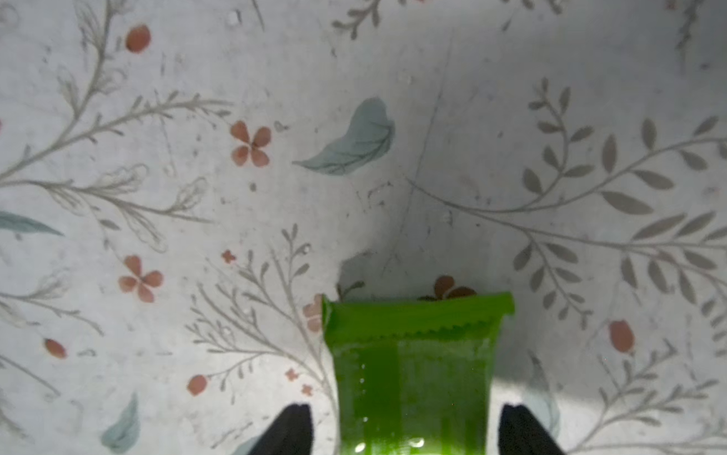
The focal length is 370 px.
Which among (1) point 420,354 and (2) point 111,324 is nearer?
(1) point 420,354

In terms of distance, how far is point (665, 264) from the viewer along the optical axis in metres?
0.09

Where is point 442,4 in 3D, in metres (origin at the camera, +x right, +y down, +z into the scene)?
(0.019, -0.050, 0.086)

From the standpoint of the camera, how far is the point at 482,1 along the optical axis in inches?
3.29

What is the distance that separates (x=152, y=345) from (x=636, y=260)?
0.14 meters

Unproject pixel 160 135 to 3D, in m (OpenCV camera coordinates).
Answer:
(-0.054, -0.024, 0.109)

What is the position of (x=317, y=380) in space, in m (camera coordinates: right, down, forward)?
(-0.013, 0.043, 0.117)

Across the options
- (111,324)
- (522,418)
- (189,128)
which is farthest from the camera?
(111,324)

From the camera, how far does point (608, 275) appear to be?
0.09 metres

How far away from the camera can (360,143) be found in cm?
9.8

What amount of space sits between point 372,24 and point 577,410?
11.2cm

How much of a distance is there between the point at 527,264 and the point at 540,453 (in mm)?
41

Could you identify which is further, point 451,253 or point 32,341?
point 32,341

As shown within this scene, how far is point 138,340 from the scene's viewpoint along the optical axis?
0.13 metres

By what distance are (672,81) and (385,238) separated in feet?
0.26

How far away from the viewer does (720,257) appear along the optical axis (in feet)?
0.28

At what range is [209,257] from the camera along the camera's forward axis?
11.5 centimetres

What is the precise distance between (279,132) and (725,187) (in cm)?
11.4

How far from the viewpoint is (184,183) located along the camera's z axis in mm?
111

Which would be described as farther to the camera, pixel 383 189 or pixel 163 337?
pixel 163 337

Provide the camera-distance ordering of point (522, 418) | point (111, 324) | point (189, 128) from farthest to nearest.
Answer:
point (111, 324), point (189, 128), point (522, 418)

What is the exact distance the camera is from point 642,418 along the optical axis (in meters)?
0.10

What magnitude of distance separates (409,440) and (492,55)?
0.292ft
